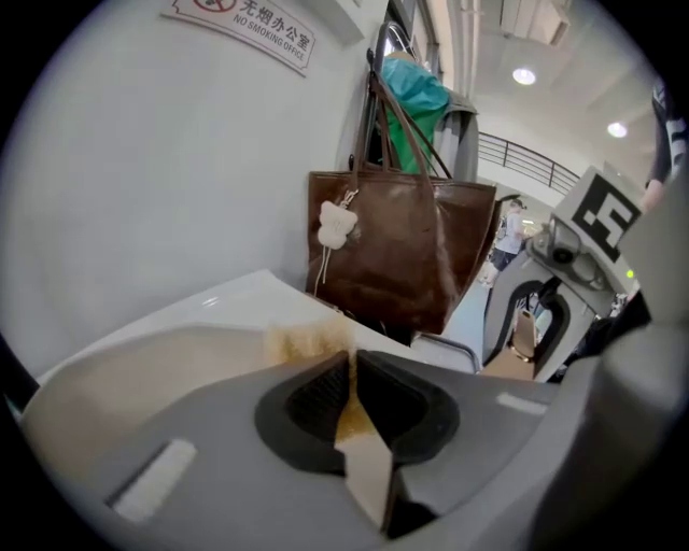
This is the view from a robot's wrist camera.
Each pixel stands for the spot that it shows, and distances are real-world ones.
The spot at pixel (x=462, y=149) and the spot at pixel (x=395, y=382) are 23.7 inches apart.
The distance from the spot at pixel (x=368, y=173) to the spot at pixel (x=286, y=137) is 6.5 inches.
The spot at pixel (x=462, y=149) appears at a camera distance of 13.9 inches.
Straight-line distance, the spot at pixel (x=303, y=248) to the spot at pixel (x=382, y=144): 11.2 inches.
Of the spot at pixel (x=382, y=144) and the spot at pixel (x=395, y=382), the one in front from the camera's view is the spot at pixel (x=395, y=382).
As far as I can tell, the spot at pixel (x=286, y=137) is 8.5 inches from the camera.
